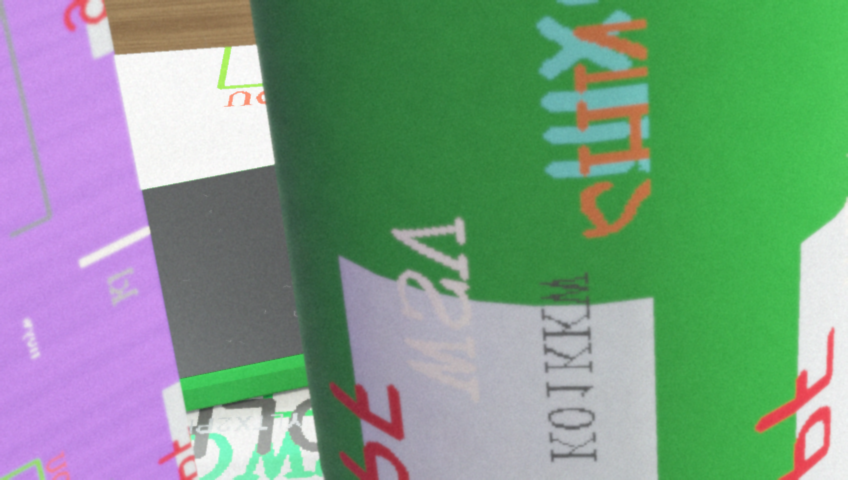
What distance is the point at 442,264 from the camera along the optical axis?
0.837ft

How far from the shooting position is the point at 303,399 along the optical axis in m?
0.40

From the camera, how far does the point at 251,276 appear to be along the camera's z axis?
1.374ft

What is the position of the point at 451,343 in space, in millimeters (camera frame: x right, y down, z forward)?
(4, 14, 262)

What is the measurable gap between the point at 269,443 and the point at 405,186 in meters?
0.14

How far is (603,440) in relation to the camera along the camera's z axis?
0.873 feet

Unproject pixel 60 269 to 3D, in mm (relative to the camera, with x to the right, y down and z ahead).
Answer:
(-42, 3, 228)

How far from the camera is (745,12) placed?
23.5 centimetres

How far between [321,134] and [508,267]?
30 millimetres

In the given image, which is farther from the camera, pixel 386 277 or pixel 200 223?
pixel 200 223

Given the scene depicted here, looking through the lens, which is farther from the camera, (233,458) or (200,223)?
(200,223)

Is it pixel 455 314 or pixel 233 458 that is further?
pixel 233 458

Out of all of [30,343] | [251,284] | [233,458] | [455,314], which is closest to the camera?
[30,343]

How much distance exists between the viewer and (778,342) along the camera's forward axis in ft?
0.88

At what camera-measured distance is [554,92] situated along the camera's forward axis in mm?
236

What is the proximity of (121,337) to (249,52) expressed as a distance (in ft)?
0.95

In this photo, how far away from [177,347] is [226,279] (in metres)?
0.02

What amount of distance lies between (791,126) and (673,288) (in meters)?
0.03

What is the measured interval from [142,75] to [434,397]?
264 millimetres

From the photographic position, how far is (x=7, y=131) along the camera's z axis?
21.5 cm

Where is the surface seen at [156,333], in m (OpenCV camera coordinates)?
(-0.033, 0.012, 0.241)

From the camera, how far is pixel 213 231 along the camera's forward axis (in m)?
0.43

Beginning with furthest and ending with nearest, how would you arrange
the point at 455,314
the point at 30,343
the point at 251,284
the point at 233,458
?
the point at 251,284
the point at 233,458
the point at 455,314
the point at 30,343
